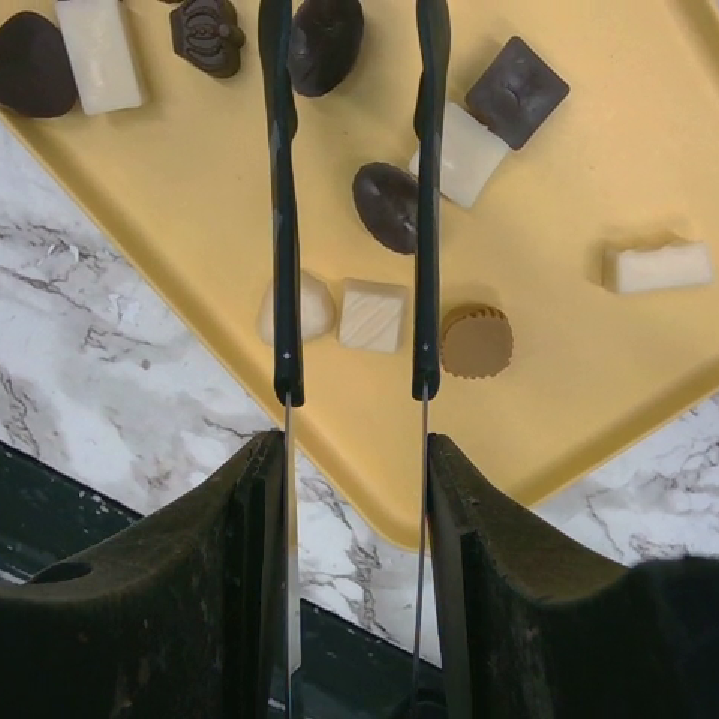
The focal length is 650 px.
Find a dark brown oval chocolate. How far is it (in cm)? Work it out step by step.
Pixel: (387, 187)
Opposite edges: (383, 244), (386, 163)
Size in the image = √((386 - 383)² + (244 - 163)²) = 81 px
True size ≈ 2.9 cm
Distance from the camera = focal length · true size / size in the image = 650 · 2.9 / 81 = 23.3 cm
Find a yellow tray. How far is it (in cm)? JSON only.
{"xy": [659, 156], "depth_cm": 24.5}
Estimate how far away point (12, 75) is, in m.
0.22
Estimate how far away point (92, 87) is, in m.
0.23
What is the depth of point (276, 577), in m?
0.13
